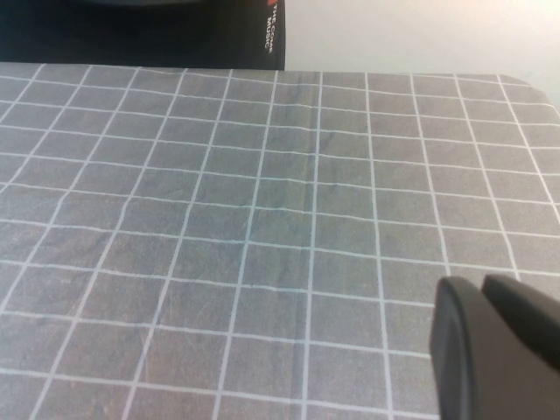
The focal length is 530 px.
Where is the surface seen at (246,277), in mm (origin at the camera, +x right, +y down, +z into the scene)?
(-27, 47, 441)

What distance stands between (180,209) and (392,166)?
0.749 ft

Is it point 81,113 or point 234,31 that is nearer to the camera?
point 81,113

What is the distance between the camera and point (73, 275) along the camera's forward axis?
1.421 ft

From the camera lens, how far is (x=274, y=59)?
2.495 feet

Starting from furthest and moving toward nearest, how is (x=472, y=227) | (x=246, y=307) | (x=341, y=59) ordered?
(x=341, y=59)
(x=472, y=227)
(x=246, y=307)

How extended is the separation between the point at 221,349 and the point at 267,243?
0.375 feet

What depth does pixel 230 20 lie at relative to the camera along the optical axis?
70.6 cm

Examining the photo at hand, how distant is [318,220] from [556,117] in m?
0.36

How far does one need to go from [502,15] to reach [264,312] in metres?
0.68

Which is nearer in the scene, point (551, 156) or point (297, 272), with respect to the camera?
point (297, 272)

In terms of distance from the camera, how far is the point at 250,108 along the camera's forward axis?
63.9cm

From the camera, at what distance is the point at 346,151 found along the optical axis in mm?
582

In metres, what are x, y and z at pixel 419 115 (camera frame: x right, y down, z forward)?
(0.170, -0.129, 0.644)

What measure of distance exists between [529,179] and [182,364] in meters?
0.40

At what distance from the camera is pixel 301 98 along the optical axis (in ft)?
2.18

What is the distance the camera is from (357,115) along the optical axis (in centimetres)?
63.8

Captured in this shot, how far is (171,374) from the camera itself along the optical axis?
1.227 ft

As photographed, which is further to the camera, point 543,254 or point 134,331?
point 543,254

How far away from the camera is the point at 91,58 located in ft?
2.36

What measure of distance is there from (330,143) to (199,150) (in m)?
0.14

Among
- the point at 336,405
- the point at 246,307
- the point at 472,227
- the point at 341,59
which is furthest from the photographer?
the point at 341,59

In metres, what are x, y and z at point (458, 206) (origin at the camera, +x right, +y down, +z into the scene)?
(0.175, -0.014, 0.520)
